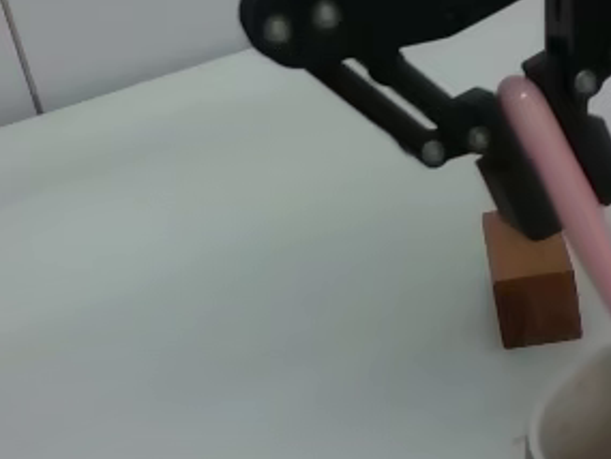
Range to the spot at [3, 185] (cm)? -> Roughly 75.5cm
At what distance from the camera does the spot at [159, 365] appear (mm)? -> Roughly 531mm
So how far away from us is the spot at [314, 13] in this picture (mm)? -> Roughly 276mm
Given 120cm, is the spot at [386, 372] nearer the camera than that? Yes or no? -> Yes
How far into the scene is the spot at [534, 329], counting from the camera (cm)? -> Roughly 48.3cm
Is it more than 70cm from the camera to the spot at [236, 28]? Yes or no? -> Yes
